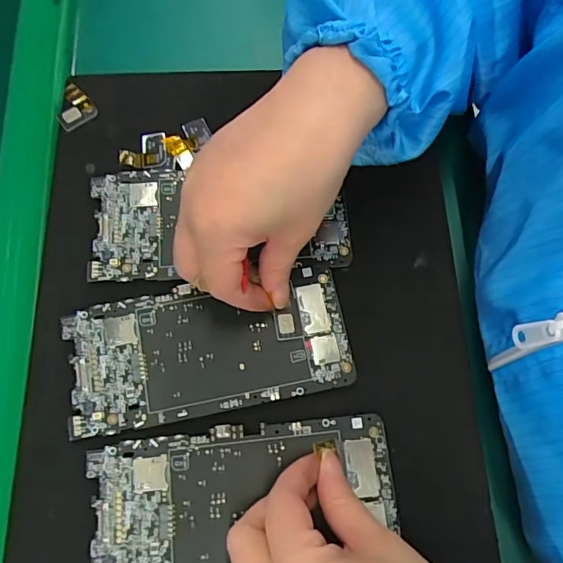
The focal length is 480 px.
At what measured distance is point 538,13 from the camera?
258 millimetres

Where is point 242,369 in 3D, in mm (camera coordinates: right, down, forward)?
(-22, 49, 271)

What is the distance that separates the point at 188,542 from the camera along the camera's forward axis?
243 millimetres

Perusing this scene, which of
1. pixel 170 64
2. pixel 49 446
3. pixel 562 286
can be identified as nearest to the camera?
pixel 562 286

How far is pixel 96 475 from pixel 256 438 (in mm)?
85

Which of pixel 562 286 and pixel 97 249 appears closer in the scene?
pixel 562 286

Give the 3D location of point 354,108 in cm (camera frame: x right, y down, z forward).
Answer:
(3.2, -7.7, 21.4)

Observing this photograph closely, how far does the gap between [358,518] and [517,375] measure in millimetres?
98

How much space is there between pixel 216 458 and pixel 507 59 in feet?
0.890

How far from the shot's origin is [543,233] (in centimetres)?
22.2

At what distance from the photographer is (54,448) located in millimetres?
257

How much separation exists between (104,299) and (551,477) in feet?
0.798

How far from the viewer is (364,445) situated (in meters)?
0.259

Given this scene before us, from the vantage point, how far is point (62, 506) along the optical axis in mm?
248

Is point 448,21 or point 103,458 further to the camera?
point 103,458

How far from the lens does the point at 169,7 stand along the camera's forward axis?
0.409 meters

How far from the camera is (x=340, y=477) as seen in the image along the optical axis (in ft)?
0.788

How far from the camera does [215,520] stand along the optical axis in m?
0.246

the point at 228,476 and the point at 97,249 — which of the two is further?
the point at 97,249

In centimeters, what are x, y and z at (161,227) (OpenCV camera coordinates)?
(-7.4, -3.3, 29.6)

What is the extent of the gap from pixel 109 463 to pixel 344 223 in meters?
0.190

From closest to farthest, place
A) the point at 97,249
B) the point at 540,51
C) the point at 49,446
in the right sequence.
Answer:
1. the point at 540,51
2. the point at 49,446
3. the point at 97,249

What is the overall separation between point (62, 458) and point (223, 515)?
3.55 inches
